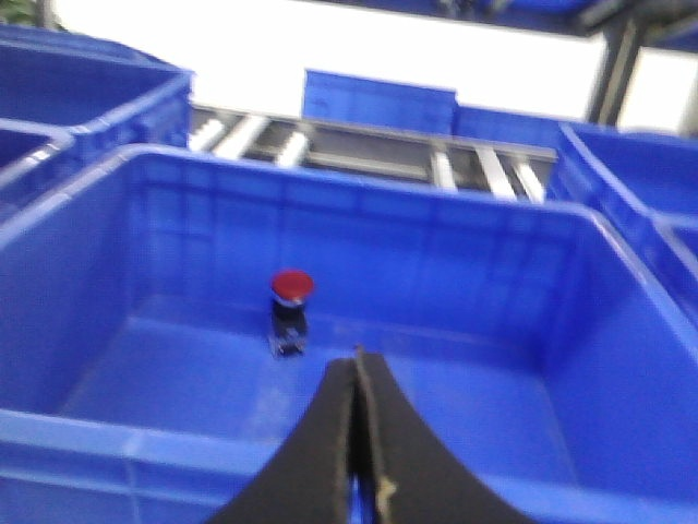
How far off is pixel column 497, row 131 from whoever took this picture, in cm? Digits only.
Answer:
134.7
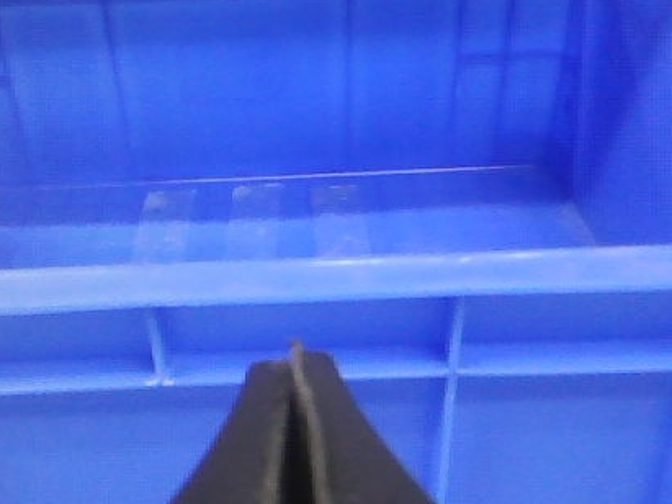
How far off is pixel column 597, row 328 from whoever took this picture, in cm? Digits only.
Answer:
18.3
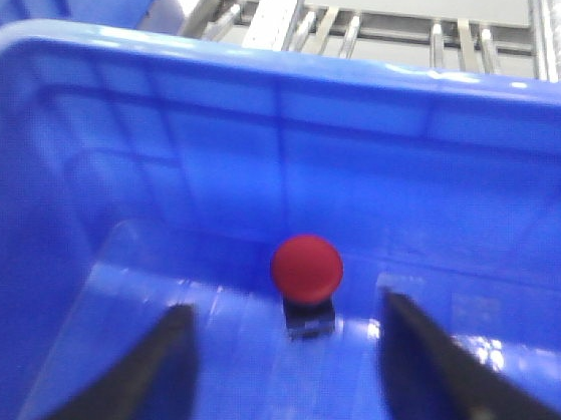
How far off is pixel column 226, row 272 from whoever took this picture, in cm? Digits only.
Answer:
32.4
